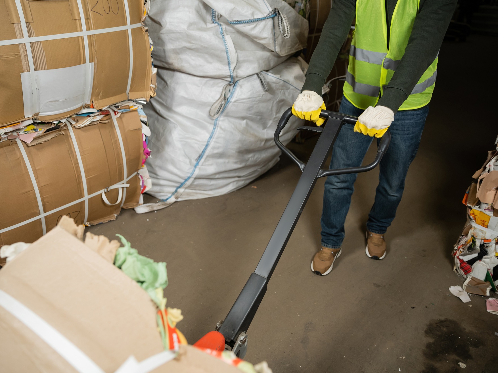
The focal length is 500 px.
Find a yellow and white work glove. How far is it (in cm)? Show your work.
Position in the image: (374, 121)
Opposite edges: (353, 130), (393, 112)
Span in the image = sqrt((393 - 353)^2 + (130 - 112)^2) = 44 px
Actual span ≈ 14.1 cm
Depth = focal length * actual span / span in the image = 500 * 14.1 / 44 = 160.2 cm
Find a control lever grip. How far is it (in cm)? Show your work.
Position in the image: (336, 171)
Opposite edges: (274, 133), (383, 155)
Span in the image = sqrt((383 - 274)^2 + (155 - 133)^2) = 111 px
Actual span ≈ 36.6 cm
Depth = focal length * actual span / span in the image = 500 * 36.6 / 111 = 164.9 cm
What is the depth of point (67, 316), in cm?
102.9
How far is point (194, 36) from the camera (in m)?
2.358
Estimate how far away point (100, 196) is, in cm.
241.4
